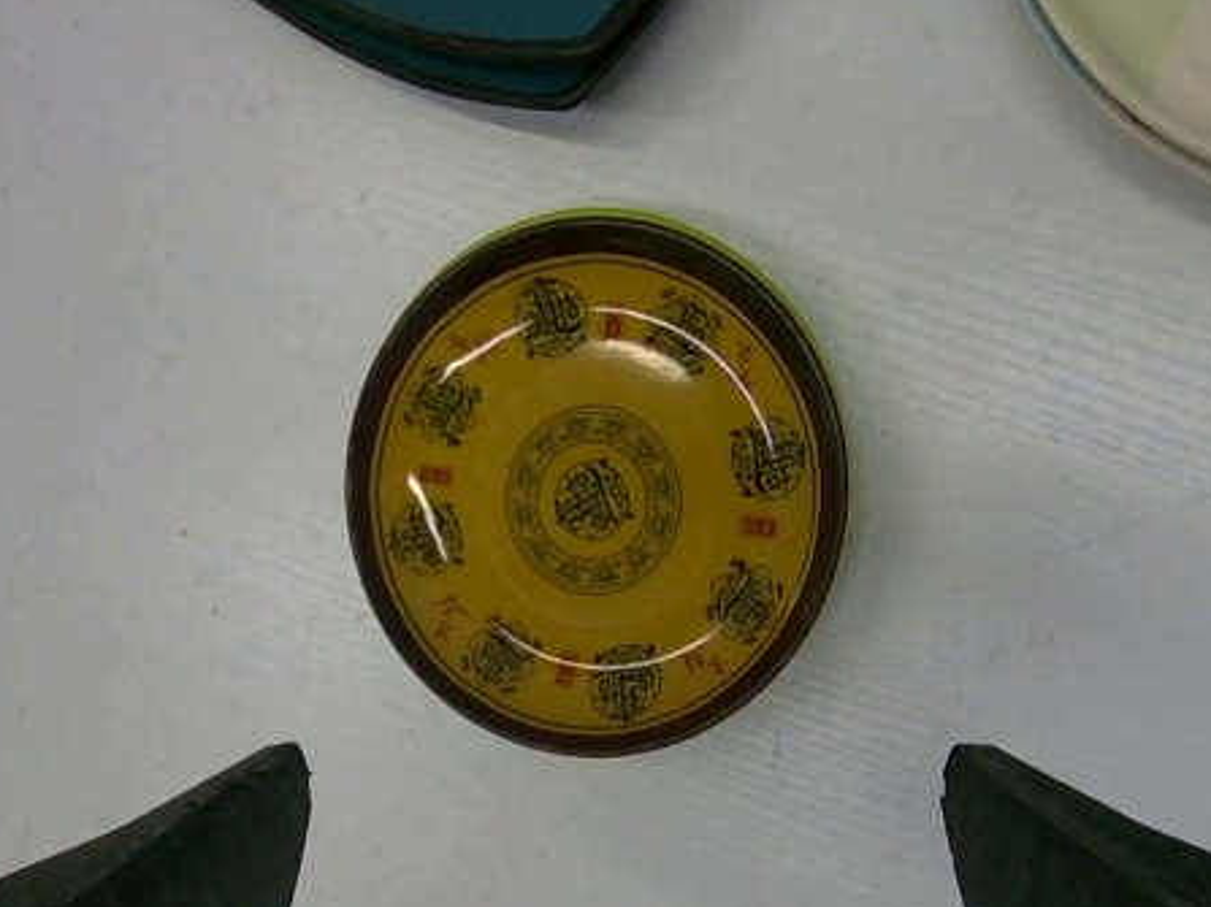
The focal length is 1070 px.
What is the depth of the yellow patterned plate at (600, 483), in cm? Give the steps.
Real span ≈ 15.1 cm
Edges: (597, 212), (597, 751)
Apparent span = 751 - 212 = 539 px
Depth = focal length * real span / apparent span = 1070 * 15.1 / 539 = 30.0 cm
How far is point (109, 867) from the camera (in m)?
0.098
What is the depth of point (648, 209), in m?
0.306
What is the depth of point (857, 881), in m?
0.312
